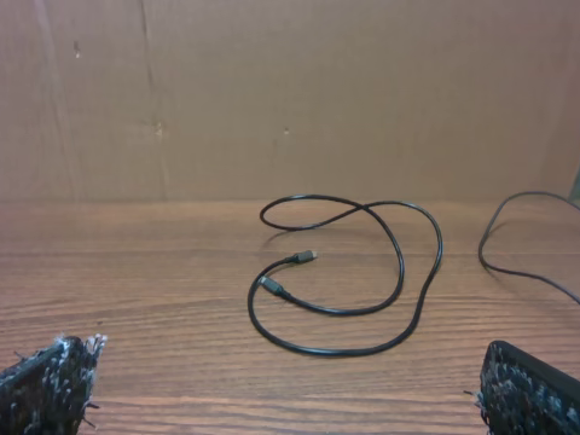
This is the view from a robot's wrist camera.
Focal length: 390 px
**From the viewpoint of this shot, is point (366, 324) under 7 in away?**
No.

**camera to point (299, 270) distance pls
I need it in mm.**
460 mm.

